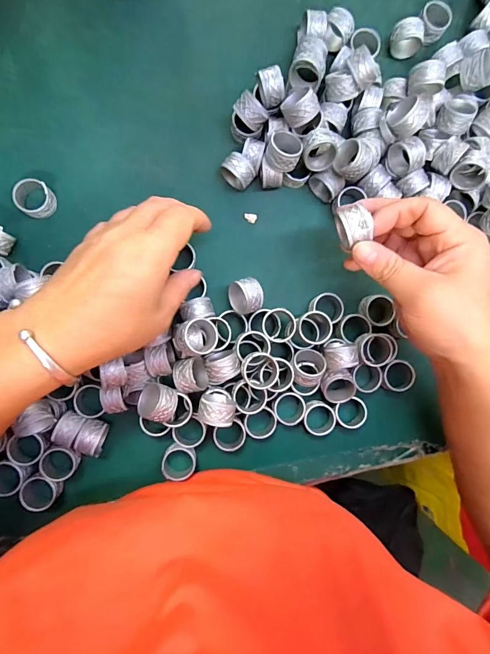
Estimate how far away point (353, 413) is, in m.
0.303
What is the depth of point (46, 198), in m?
0.281
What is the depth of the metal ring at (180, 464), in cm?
29.9
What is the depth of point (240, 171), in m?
0.295
